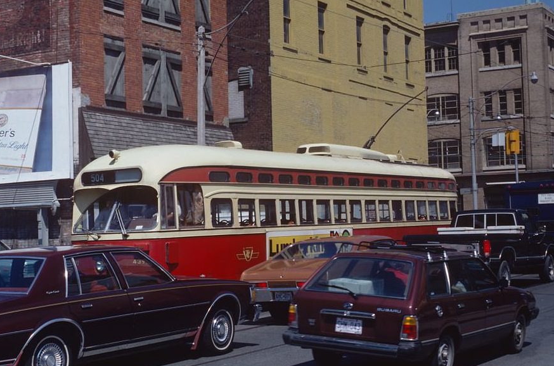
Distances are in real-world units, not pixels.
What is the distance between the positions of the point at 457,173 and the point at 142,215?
155 ft

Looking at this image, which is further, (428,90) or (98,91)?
(428,90)

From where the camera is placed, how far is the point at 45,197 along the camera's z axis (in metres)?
24.5

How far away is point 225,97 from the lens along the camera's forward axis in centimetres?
3035

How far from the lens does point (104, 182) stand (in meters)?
15.1

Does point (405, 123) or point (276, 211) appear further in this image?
point (405, 123)

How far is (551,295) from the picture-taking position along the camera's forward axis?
61.3 feet

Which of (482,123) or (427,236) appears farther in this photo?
(482,123)

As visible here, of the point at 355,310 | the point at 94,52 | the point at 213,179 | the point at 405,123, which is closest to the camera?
the point at 355,310

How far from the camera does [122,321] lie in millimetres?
9464

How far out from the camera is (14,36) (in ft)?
85.7

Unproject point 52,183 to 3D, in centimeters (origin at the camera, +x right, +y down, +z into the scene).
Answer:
(-681, 1, 2468)

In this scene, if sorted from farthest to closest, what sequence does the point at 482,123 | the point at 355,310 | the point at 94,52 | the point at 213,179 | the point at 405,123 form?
1. the point at 482,123
2. the point at 405,123
3. the point at 94,52
4. the point at 213,179
5. the point at 355,310

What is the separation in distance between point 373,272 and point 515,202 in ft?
57.3

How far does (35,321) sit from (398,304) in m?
3.82

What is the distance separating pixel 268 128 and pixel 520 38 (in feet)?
113

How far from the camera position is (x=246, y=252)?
1667 centimetres

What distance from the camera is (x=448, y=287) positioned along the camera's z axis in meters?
9.46

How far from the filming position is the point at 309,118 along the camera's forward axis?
32.4 metres

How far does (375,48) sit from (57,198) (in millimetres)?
18763

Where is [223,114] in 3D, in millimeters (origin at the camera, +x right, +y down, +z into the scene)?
(-1985, -2526, 30315)

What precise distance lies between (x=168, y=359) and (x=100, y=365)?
91cm

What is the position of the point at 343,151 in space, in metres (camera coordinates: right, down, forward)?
(1.81, -0.86, 22.40)
